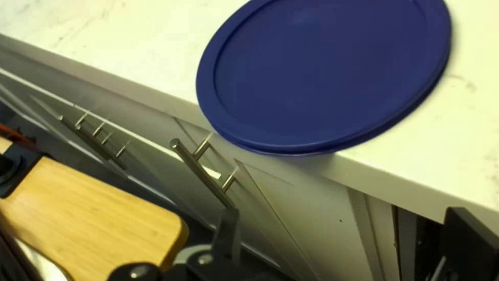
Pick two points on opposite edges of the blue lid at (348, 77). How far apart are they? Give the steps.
Actual size ≈ 17.4 cm
Edges: (197, 77), (438, 77)
Size in the image = 438 - 197 = 241 px
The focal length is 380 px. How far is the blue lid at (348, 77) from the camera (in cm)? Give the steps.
Distance from the camera = focal length × actual size / size in the image = 380 × 17.4 / 241 = 27.4 cm
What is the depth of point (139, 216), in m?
0.449
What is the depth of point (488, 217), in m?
0.191
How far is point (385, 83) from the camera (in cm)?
23.8
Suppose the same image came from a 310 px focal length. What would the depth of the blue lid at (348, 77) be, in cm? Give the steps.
Distance from the camera = focal length × actual size / size in the image = 310 × 17.4 / 241 = 22.4 cm
